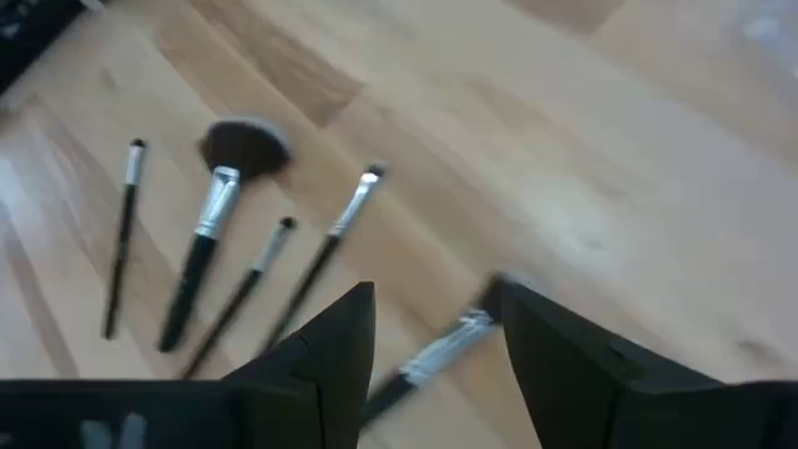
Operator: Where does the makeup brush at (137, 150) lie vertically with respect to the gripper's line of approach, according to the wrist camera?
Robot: up by 0.2 inches
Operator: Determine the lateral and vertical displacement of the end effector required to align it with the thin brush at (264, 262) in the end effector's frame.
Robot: left by 3.5 inches, down by 1.9 inches
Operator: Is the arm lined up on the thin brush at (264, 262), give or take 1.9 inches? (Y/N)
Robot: N
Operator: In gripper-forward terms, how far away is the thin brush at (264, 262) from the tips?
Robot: 4.7 inches
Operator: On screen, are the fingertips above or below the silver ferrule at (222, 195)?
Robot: below
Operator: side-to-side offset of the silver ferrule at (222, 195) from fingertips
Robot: left by 4.8 inches
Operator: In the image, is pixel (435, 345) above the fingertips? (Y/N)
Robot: N
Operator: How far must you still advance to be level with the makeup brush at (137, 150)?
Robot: 7.8 inches
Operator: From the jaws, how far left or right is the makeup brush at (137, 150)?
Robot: left by 7.9 inches
